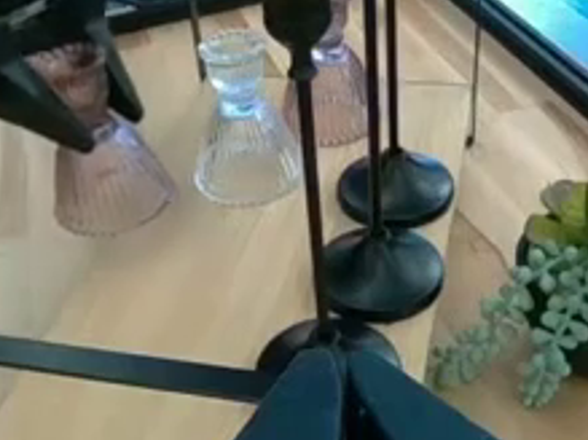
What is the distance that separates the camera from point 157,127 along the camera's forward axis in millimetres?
696

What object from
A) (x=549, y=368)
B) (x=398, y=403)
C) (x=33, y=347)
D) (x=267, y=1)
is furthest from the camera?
(x=549, y=368)

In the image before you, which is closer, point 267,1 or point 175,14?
point 267,1

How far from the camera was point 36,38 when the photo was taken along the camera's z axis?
1.406ft

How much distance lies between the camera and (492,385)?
1.508ft

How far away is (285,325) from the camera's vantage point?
445 mm

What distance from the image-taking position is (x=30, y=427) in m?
0.404

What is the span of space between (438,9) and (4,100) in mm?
501

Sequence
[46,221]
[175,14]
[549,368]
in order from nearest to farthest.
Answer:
[549,368] < [46,221] < [175,14]

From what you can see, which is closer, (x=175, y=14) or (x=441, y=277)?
(x=441, y=277)

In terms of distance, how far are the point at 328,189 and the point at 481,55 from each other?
0.275 metres

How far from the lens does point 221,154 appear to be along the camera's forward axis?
1.729 feet

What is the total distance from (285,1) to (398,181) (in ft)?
0.524

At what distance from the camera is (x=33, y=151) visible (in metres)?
0.681

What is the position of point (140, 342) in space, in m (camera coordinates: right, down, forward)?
(-0.079, 0.063, 0.445)

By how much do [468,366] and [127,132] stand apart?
0.223 m

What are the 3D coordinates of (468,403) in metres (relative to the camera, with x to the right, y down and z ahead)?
(0.090, 0.095, 0.451)

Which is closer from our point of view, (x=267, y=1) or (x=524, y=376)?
(x=267, y=1)

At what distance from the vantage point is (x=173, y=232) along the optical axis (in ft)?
1.688

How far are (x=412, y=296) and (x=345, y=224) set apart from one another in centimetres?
8.5

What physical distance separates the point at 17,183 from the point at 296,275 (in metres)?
0.278

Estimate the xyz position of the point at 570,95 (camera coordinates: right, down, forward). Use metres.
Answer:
(0.209, -0.094, 0.673)

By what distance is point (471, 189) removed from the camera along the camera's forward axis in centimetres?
60.0
